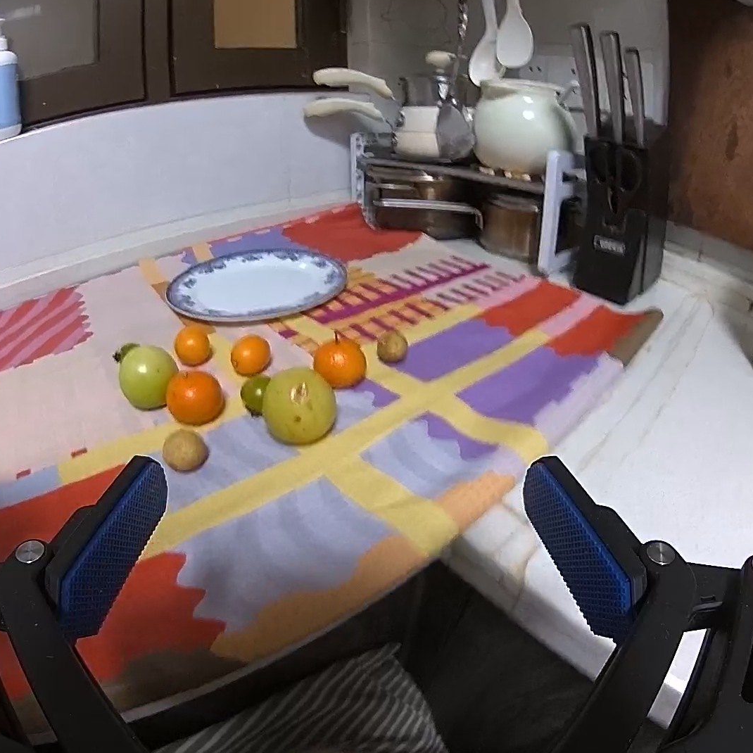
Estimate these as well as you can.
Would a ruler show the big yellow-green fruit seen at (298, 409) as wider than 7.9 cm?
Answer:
no
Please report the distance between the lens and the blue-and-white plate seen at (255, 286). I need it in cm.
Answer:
Its depth is about 52.6 cm.
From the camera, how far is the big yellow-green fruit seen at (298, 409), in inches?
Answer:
The depth is 10.2 in.
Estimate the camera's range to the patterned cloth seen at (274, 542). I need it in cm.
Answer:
Roughly 20.2 cm.
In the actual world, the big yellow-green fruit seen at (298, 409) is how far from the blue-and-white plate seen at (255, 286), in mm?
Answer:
About 299 mm apart.
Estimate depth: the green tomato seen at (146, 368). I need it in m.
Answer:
About 0.301 m from the camera.
